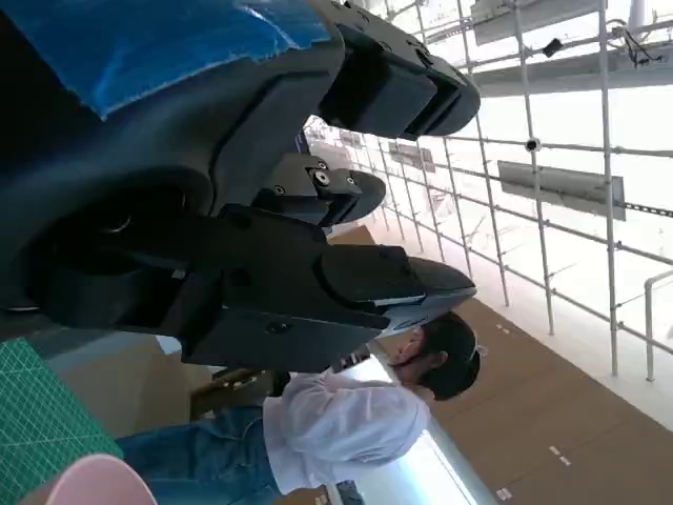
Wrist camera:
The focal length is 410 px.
<question>I want to know how far the spot at (211, 440) is from the camera. I need it in cm. Tell me briefly.</question>
<answer>84.3 centimeters.</answer>
<question>What's the distance from my viewpoint to the spot at (288, 466)? I need it in cm. Tell me briefly.</question>
<answer>83.5 centimeters, roughly.</answer>
<question>camera to the spot at (255, 422) distance pls
I need it in cm. Answer in a sentence.</question>
<answer>It's about 88.1 centimeters away.</answer>
